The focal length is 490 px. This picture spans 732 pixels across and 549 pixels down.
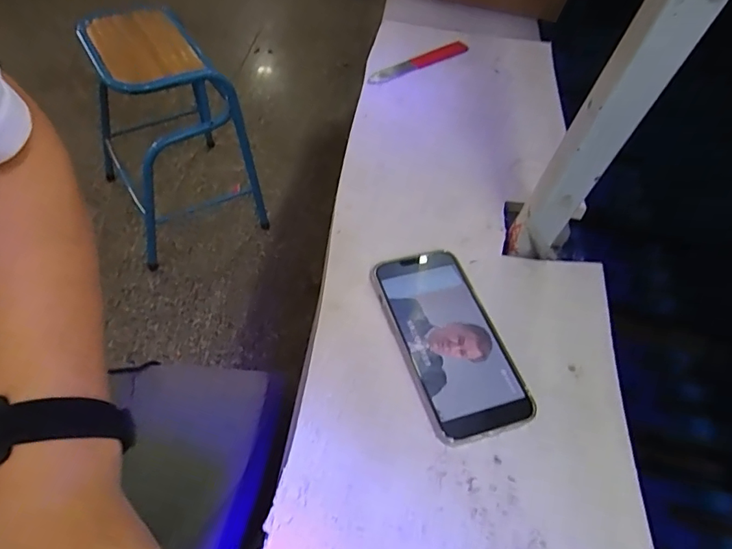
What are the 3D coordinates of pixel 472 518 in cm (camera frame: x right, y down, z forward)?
(7.1, 16.5, 33.5)

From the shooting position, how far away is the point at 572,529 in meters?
0.344

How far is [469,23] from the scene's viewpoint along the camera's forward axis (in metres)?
0.731

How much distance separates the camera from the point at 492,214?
49.5 cm

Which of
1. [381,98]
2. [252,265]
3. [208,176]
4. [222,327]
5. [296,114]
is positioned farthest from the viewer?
[296,114]

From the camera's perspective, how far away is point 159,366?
533 millimetres

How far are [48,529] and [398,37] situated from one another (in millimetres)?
692

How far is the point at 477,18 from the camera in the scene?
750 millimetres

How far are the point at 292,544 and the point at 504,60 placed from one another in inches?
24.68

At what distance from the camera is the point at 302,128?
161.4 cm

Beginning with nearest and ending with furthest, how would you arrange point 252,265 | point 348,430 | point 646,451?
point 348,430 → point 646,451 → point 252,265

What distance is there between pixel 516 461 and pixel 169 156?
1.432 metres

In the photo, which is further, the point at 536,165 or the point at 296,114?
the point at 296,114

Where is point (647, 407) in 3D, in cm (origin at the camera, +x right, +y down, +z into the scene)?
(26.3, 12.4, 47.8)

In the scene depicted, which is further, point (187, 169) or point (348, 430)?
point (187, 169)

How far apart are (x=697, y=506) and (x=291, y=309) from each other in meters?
0.935

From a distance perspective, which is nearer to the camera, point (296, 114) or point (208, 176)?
point (208, 176)

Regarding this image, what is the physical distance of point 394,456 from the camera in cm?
35.0

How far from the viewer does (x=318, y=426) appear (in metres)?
0.356

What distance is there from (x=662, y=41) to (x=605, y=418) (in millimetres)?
267

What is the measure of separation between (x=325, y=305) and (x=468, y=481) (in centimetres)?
17.0

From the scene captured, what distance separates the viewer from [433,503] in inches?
13.22

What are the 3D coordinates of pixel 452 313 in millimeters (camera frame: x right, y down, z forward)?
(72, 32, 415)
